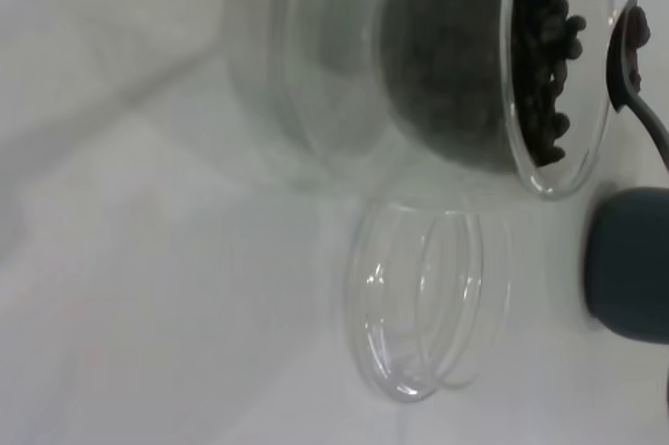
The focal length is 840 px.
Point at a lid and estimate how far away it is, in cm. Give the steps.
Location: (427, 286)
Opposite edges: (415, 400), (436, 213)
Size in pixels = √((436 − 415)² + (400 − 213)²) = 188 px
Physical size ≈ 7.6 cm
Distance from the camera = focal length × physical size ÷ size in pixels = 840 × 7.6 ÷ 188 = 34.0 cm
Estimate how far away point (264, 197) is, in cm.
25.7
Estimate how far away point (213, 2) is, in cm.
23.4
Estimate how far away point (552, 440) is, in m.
0.48
